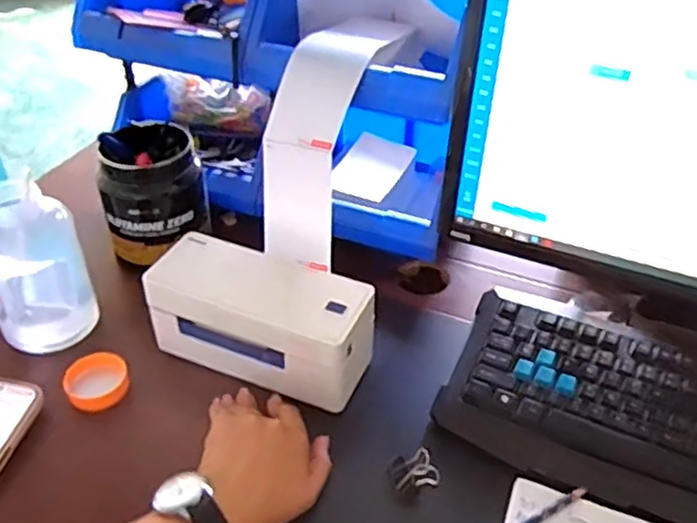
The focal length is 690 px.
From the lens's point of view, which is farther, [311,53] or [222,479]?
[311,53]

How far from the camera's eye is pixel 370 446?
595 millimetres

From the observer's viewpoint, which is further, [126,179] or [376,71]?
[126,179]

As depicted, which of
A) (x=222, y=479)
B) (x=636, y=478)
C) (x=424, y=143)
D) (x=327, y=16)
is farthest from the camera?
(x=424, y=143)

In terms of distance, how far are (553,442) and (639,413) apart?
80mm

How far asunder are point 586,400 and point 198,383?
0.386 m

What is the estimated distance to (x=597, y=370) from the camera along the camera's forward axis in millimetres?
618

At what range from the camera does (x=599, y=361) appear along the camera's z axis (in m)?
0.625

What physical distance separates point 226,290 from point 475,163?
0.259 meters

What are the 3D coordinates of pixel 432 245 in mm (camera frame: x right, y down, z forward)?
(93, -18, 759)

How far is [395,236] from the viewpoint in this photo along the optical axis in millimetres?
737

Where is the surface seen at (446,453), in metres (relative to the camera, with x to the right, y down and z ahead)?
(0.085, 0.165, 0.590)

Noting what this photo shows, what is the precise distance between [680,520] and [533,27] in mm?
411

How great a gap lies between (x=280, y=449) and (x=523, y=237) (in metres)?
0.302

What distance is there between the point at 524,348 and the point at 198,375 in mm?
334

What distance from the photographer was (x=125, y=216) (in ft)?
2.430

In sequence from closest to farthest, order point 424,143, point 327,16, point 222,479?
point 222,479, point 327,16, point 424,143

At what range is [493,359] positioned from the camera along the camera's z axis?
2.074 feet

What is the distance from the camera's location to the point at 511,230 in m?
0.657

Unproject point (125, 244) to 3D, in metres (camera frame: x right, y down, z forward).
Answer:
(-0.248, -0.019, 0.760)

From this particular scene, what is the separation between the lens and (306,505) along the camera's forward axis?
0.539 meters

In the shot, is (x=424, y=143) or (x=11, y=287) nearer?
(x=11, y=287)

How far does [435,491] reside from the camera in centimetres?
57.7
